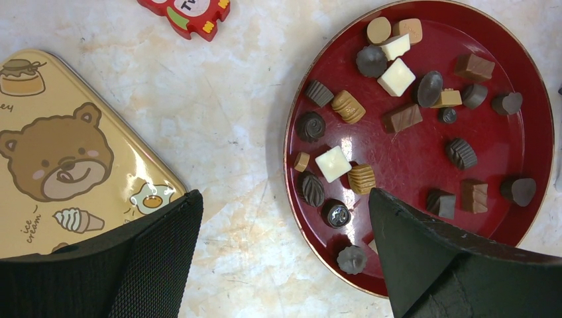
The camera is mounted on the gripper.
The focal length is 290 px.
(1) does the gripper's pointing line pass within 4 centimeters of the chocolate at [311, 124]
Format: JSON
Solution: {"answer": false}
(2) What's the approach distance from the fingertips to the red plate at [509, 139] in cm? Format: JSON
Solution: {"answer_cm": 14.9}
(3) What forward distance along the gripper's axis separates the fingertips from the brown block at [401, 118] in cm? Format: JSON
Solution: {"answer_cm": 13.2}
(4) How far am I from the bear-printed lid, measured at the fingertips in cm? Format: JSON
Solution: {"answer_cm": 19.2}
